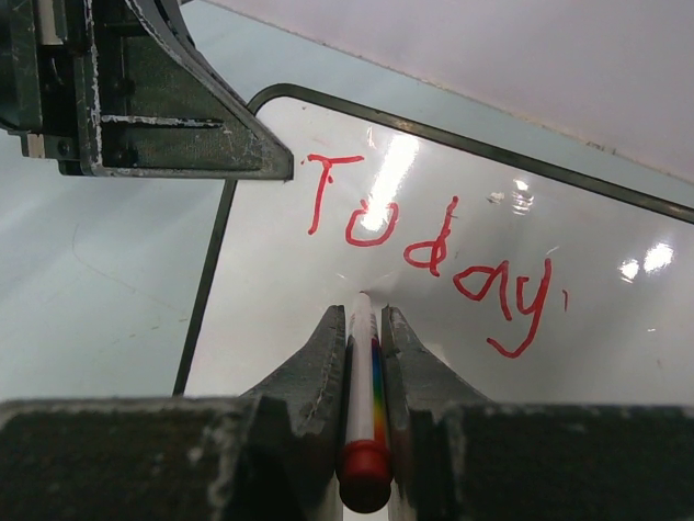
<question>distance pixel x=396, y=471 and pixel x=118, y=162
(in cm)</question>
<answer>18.3 cm</answer>
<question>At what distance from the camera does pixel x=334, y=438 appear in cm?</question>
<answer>8.3 cm</answer>
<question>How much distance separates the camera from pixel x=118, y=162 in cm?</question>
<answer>20.6 cm</answer>
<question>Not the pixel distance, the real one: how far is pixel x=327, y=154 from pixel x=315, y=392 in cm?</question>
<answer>14.2 cm</answer>
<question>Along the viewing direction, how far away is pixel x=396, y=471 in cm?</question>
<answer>7.7 cm</answer>
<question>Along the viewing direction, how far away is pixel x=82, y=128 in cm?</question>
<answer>19.5 cm</answer>
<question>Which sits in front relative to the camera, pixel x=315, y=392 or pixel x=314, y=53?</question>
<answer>pixel x=315, y=392</answer>
